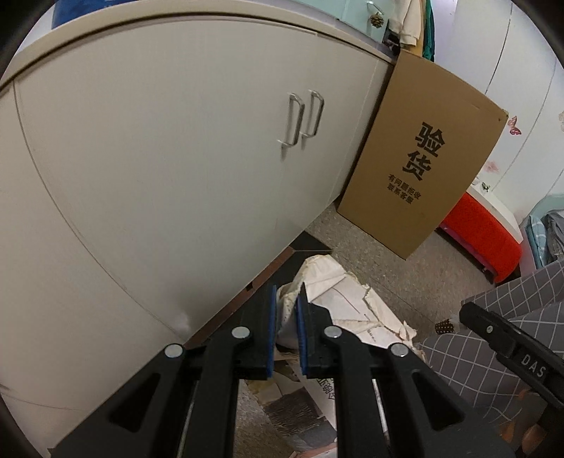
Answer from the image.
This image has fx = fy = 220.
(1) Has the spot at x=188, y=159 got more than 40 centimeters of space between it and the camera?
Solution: No.
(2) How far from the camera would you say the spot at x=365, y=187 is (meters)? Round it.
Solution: 0.88 meters.
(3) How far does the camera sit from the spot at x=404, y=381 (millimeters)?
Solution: 47 millimeters.
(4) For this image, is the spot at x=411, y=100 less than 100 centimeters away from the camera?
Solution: Yes.
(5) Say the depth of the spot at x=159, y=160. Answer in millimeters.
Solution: 188 millimeters.
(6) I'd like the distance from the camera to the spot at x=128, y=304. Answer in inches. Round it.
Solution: 10 inches.
